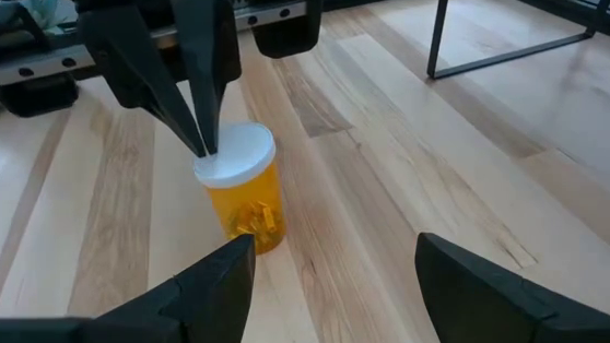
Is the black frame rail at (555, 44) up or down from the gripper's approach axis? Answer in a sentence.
To aim directly at the black frame rail at (555, 44), the end effector must shift, in its own frame, up.
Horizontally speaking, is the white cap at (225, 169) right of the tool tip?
no
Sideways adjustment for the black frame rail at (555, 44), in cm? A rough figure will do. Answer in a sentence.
The horizontal offset in the image from the tool tip to the black frame rail at (555, 44) is 26 cm right.
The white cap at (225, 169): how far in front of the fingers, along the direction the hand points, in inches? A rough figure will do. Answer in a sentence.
In the gripper's forward direction, the gap from the tips to the white cap at (225, 169) measures 3 in.
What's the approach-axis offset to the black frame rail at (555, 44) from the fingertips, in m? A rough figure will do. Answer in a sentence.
Counting only the direction the gripper points, the black frame rail at (555, 44) is ahead of the jaw tips by 0.32 m.
